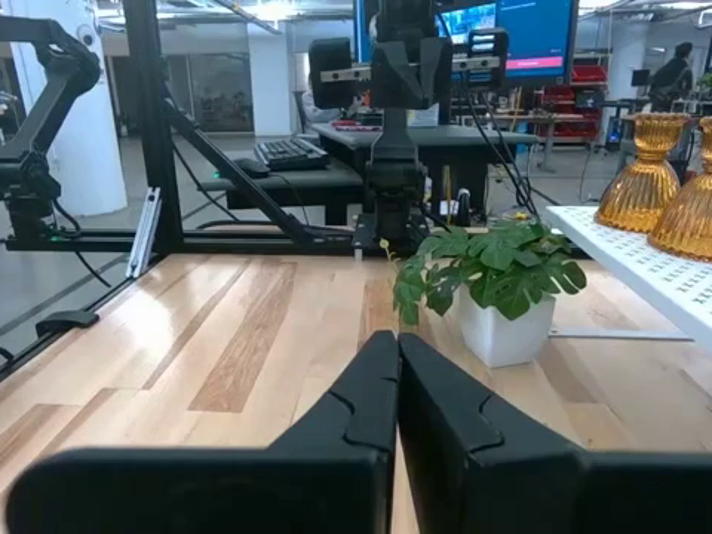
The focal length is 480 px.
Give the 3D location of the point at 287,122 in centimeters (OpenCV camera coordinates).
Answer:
(-64.7, -135.0, 452.3)

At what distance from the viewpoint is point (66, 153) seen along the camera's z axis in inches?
149.27

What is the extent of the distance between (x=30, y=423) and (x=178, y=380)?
0.377ft

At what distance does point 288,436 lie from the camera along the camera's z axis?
6.2 centimetres

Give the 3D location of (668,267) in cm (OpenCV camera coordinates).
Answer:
(20.1, 0.0, 31.2)

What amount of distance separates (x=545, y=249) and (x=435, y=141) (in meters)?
0.711

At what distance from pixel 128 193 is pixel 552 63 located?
419.9cm

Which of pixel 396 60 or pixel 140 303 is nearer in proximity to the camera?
pixel 396 60

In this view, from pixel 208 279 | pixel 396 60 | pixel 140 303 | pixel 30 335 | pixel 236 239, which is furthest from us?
pixel 236 239

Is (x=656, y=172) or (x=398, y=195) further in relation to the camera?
(x=398, y=195)

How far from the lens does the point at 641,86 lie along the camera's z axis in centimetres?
417.0

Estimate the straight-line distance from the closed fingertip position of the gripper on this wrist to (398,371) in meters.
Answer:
0.024

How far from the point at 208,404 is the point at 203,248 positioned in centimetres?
42.8

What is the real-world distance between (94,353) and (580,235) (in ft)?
1.524

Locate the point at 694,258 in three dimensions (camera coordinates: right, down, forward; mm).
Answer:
(229, -6, 328)

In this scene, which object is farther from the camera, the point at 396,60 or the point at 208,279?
the point at 208,279

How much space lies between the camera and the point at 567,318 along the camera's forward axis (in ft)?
1.811

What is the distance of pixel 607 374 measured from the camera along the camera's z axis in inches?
17.47

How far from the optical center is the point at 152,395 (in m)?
0.411

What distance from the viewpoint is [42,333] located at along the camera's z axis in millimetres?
521

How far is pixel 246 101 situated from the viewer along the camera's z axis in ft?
14.615

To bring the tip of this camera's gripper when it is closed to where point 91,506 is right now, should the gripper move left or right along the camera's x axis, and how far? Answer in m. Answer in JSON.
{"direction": "left", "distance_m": 0.029}

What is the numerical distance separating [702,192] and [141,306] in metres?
0.569

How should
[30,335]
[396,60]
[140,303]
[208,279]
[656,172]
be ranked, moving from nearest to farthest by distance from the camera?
[656,172]
[396,60]
[30,335]
[140,303]
[208,279]

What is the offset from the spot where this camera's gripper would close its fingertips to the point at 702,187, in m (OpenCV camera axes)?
(0.230, -0.074, 0.227)

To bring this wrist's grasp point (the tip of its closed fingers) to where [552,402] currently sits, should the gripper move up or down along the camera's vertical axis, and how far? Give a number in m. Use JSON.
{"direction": "down", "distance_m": 0.094}

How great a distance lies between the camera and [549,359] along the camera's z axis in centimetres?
46.9
